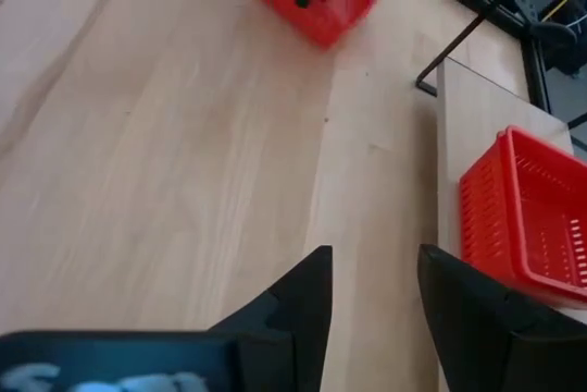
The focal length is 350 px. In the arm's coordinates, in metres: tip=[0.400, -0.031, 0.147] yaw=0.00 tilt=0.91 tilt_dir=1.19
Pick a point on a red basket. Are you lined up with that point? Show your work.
Red basket: at (554, 240)
Spot straight below the gripper: (256, 317)
Gap right in the image: about 0.257 m
Gap up in the image: about 0.079 m
Image right, in the arm's axes = (cos(yaw), sin(yaw)) = (cos(0.00), sin(0.00)) = (1.000, 0.000)
Image up, in the arm's axes = (-sin(yaw), cos(yaw)) = (0.000, 1.000)
Move = gap right * image right + gap up * image up = 0.257 * (1.000, 0.000) + 0.079 * (0.000, 1.000) = (0.257, 0.079) m
Goal = tip + move = (0.400, -0.031) + (0.257, 0.079) = (0.657, 0.048) m
Distance to move = sqrt(0.257^2 + 0.079^2) = 0.269 m
Lined up (within 0.02 m)? 0.269 >= 0.02, so no
